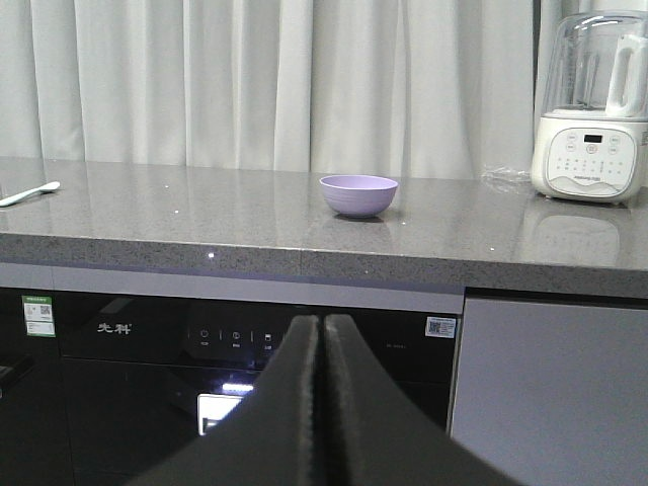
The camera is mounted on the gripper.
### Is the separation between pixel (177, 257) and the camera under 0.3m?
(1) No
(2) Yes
(1)

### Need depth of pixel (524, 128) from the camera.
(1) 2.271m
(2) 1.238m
(2)

